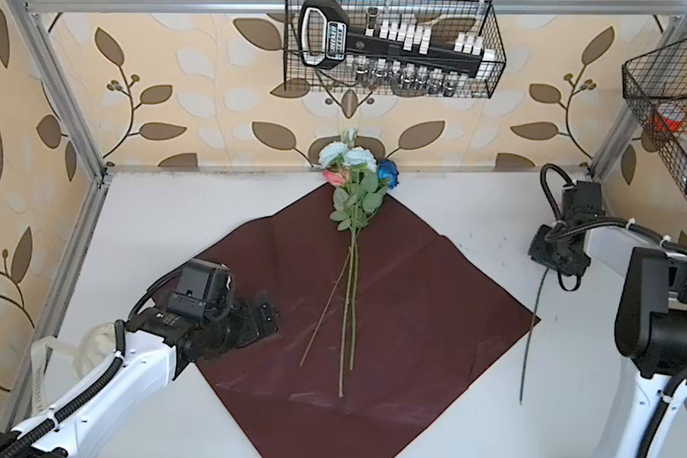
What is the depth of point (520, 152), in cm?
123.2
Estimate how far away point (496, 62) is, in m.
0.84
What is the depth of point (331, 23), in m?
0.85
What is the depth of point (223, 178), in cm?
122.9
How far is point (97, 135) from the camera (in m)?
1.21
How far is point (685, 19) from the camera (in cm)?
93.9
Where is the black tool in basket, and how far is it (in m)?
(325, 39), 0.881 m
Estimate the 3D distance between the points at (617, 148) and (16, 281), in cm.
128.2
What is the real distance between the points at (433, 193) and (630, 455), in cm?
67.0
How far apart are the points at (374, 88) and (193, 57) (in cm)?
37.7
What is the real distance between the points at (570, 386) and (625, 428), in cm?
29.2
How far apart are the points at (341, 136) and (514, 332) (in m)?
0.55
